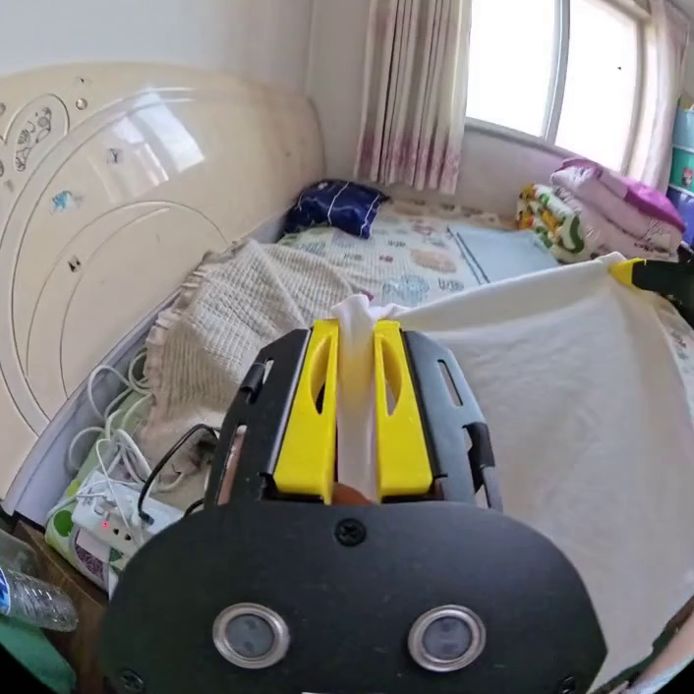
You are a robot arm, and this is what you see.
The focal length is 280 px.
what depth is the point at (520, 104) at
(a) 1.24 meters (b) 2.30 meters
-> (a)
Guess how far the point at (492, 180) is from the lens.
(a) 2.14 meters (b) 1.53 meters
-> (b)
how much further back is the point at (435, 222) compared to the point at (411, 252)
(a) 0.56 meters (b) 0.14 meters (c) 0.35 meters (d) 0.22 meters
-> (c)
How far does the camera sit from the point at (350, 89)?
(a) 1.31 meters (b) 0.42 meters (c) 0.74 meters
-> (a)
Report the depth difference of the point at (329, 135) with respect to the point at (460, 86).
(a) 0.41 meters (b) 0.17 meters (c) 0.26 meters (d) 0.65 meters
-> (a)
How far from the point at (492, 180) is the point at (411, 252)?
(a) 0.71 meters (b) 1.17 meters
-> (b)
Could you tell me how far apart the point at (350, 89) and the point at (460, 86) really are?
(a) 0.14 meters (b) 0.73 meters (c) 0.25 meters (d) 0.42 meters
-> (b)
